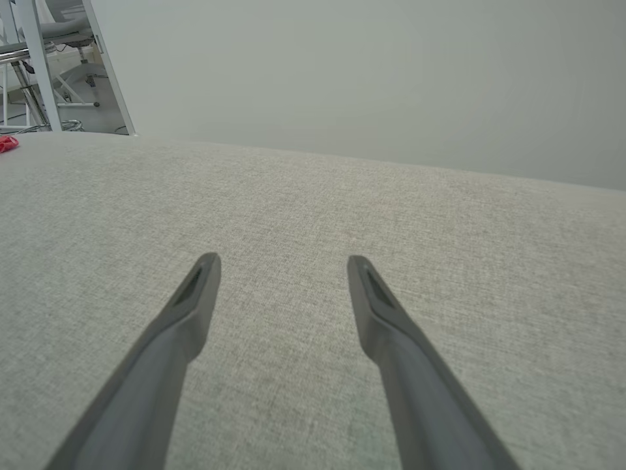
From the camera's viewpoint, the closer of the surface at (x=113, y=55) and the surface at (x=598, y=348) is the surface at (x=598, y=348).
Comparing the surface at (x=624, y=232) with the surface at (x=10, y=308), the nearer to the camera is the surface at (x=10, y=308).
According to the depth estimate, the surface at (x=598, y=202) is 23cm from the camera.
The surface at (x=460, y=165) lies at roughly 48cm from the camera.
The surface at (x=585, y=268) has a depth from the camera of 17cm.
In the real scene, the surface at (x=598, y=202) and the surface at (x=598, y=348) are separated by 14cm, point to point.
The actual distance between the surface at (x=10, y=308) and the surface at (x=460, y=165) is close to 52cm.
